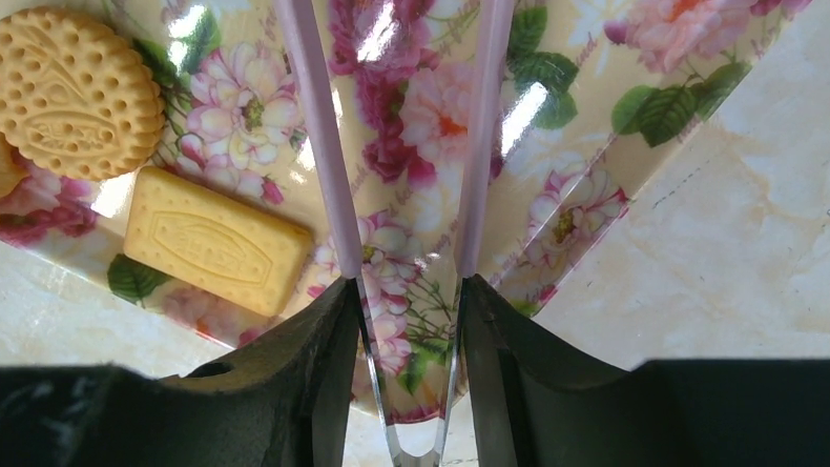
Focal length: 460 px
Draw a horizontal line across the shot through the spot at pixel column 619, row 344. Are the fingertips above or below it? above
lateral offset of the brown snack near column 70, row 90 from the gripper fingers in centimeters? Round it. left by 9 centimetres
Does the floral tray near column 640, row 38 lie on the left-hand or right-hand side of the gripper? right
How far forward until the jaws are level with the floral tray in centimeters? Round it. 4 centimetres
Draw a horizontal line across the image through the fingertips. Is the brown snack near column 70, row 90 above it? yes
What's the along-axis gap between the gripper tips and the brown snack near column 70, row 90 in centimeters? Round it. 3 centimetres
